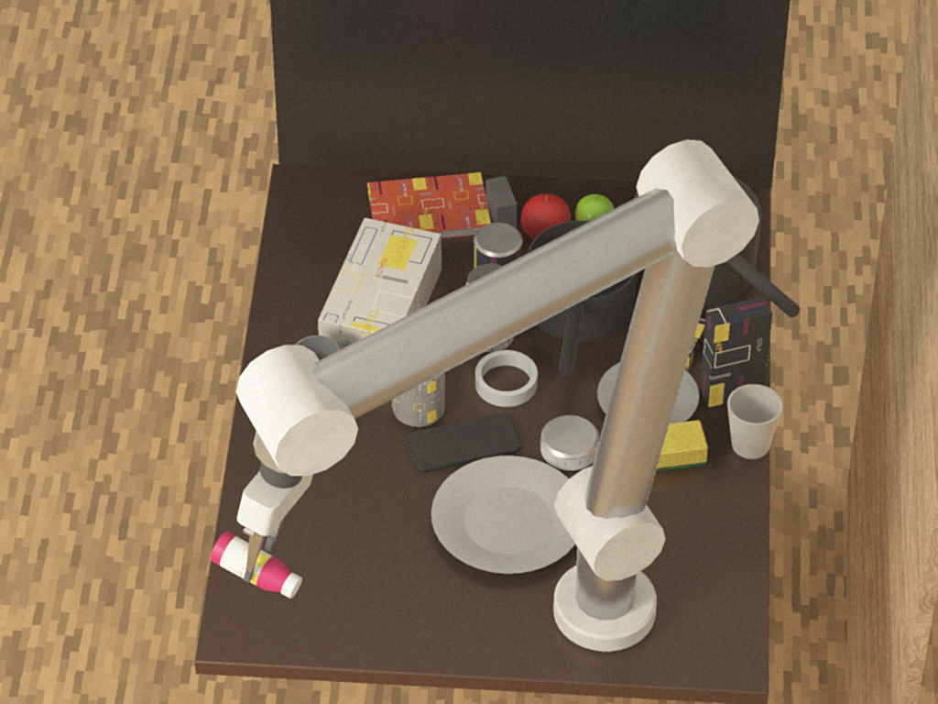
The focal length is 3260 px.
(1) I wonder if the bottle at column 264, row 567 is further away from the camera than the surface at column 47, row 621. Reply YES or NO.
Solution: NO
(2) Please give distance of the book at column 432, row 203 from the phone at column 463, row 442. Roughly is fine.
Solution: 0.5 m
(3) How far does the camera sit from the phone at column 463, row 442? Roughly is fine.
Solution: 4.8 m
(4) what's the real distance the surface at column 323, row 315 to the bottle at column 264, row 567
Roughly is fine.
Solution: 0.8 m
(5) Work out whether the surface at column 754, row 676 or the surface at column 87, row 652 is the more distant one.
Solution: the surface at column 87, row 652
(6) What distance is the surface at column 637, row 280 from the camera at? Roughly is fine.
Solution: 5.1 m
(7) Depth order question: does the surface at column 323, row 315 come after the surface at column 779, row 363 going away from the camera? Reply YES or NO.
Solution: NO
